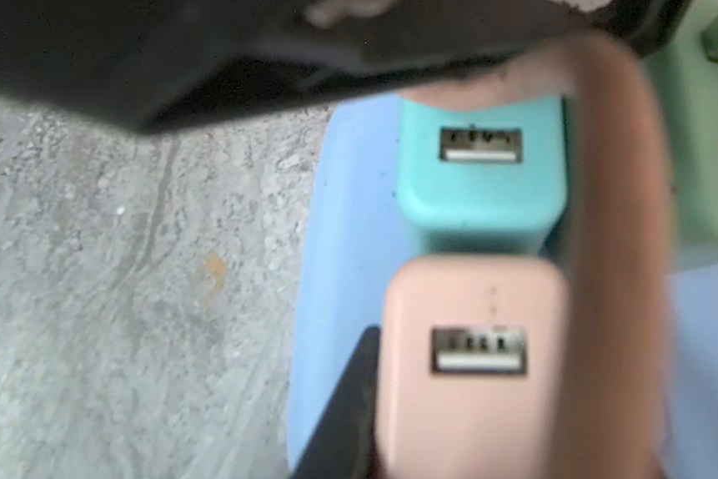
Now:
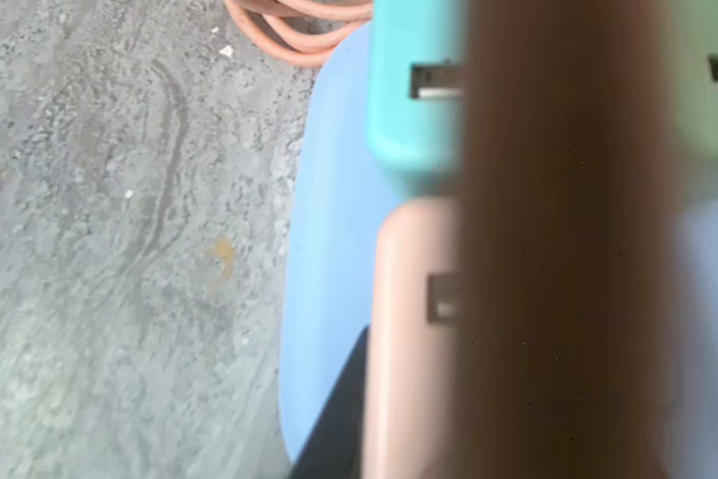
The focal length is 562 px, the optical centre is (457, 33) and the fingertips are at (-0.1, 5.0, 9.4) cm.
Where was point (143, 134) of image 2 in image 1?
[134, 151]
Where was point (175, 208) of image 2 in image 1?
[167, 224]
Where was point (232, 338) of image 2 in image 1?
[223, 351]
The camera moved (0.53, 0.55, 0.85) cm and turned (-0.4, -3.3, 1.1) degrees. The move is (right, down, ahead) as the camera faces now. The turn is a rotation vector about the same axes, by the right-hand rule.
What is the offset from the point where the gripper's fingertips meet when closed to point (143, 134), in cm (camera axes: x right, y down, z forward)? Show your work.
In image 1: (134, 151)
Lens distortion: small
Without the rotation = (134, 151) rotated by (0.4, 3.3, -1.1) degrees = (178, 149)
Shift in x = 178 - 143 = 35 px
Pixels from centre = 178 - 457 = -279 px
Depth = (focal length * move right - pixels from centre * move ahead) / shift = (562 * 0.53 - (-279) * 0.85) / 35 = (297.86 - (-237.15)) / 35 = 535.01 / 35 = 15.3 cm
Right of the camera: about -8.6 cm
Down from the camera: about 2.6 cm
From the fingertips = (right, down, depth) - fingertips = (-8.6, 2.6, 15.3) - (-0.1, 5.0, 9.4) = (-8.5, -2.4, 5.9) cm
If I closed now, would that point be between the fingertips? no
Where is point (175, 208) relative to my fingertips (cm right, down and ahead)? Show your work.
In image 1: (167, 224)
Lens distortion: small
Without the rotation = (167, 224) rotated by (0.4, 3.3, -1.1) degrees = (211, 220)
Shift in x = 211 - 175 = 36 px
Pixels from centre = 211 - 457 = -246 px
Depth = (focal length * move right - pixels from centre * move ahead) / shift = (562 * 0.53 - (-246) * 0.85) / 36 = (297.86 - (-209.1)) / 36 = 506.96 / 36 = 14.1 cm
Right of the camera: about -7.1 cm
Down from the camera: about 4.1 cm
From the fingertips = (right, down, depth) - fingertips = (-7.1, 4.1, 14.1) - (-0.1, 5.0, 9.4) = (-7.0, -0.9, 4.7) cm
If I closed now, would that point be between the fingertips? no
